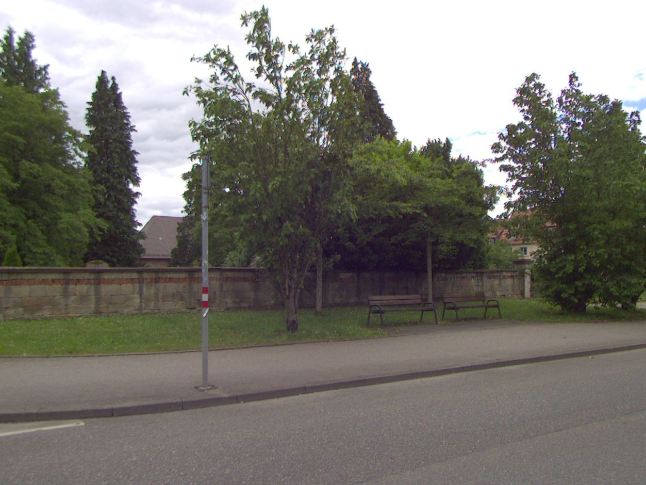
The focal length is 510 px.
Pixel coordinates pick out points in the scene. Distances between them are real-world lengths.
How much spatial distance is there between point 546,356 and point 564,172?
7.90 meters

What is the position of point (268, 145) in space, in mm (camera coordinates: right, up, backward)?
(-1122, 1919, -10481)

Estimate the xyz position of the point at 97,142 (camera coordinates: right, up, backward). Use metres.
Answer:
(-21.40, 9.08, -47.60)

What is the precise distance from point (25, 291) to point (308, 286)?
872cm

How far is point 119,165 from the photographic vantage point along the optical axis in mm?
48069

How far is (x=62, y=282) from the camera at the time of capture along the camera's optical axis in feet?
43.7

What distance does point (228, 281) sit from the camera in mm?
16294

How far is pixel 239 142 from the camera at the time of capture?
11940 mm

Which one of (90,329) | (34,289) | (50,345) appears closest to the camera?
(50,345)

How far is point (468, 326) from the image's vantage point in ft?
41.6

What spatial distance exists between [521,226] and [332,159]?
328 inches

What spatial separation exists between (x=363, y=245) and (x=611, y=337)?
9.13m

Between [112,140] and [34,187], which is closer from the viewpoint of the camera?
[34,187]

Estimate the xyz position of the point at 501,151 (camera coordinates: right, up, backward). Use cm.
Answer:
(570, 278, -1660)

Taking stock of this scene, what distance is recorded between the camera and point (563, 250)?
53.1ft

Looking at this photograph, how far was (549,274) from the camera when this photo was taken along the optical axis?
676 inches

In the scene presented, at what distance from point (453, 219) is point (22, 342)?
44.6ft

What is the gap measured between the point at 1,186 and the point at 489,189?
90.0 feet

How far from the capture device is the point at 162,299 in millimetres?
14976

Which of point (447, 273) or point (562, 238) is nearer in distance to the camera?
point (562, 238)

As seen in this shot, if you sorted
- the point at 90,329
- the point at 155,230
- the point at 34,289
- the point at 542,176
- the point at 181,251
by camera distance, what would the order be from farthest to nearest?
the point at 155,230
the point at 181,251
the point at 542,176
the point at 34,289
the point at 90,329

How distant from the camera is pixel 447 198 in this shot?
18120 mm
